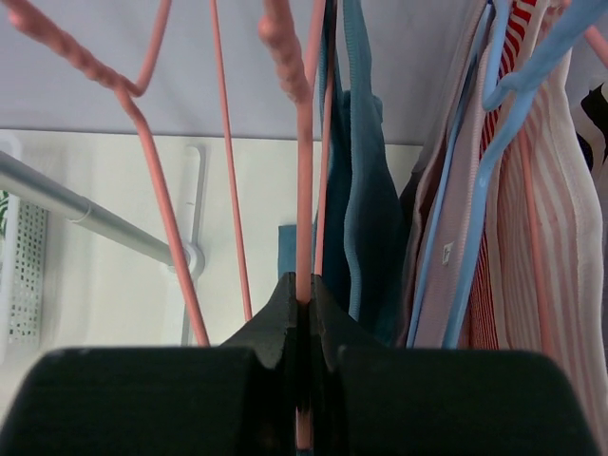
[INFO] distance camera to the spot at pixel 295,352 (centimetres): 7.3
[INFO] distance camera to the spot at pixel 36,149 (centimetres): 63.3
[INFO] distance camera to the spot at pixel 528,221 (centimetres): 21.1
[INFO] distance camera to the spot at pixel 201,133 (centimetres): 60.3
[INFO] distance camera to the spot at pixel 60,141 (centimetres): 63.3
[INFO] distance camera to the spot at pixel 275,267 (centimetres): 53.9
